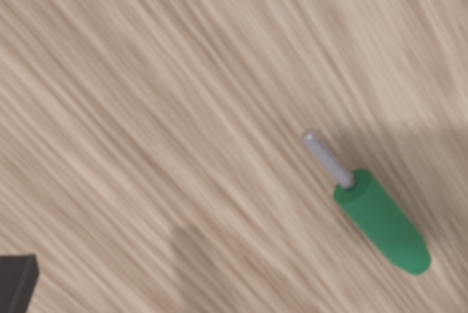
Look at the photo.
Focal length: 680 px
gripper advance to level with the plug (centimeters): 4.4
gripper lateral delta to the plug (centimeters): 1.8 right
